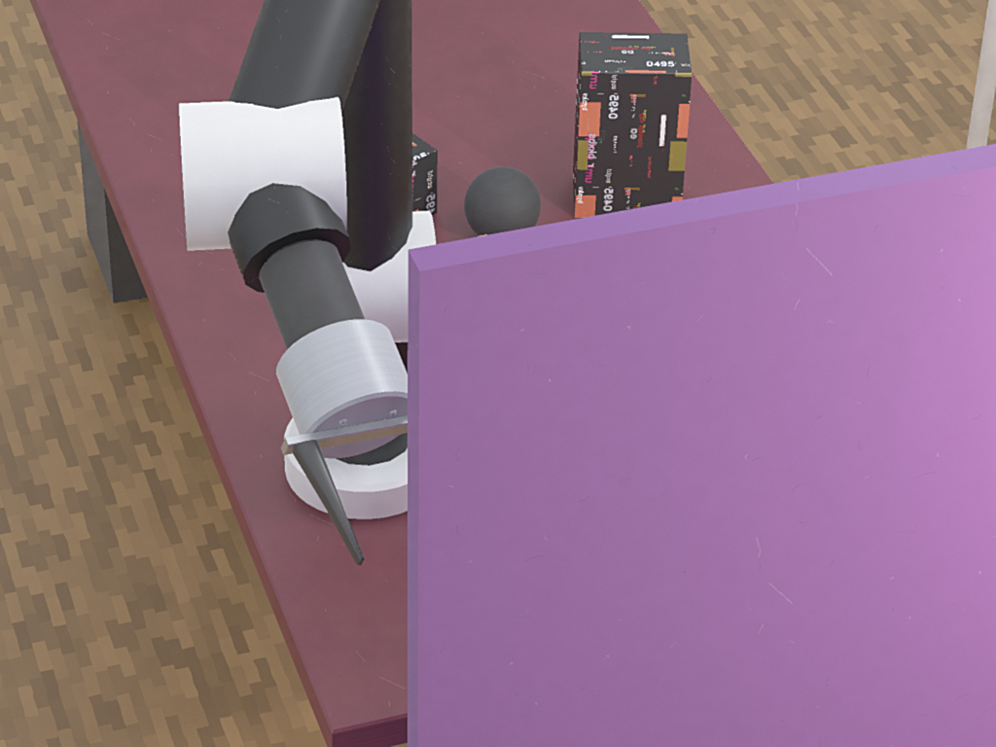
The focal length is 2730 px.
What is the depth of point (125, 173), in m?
2.45
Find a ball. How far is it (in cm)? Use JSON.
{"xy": [502, 201], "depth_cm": 232.8}
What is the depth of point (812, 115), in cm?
406.7
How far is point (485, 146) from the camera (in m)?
2.49
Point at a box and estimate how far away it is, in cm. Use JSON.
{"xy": [630, 121], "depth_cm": 234.3}
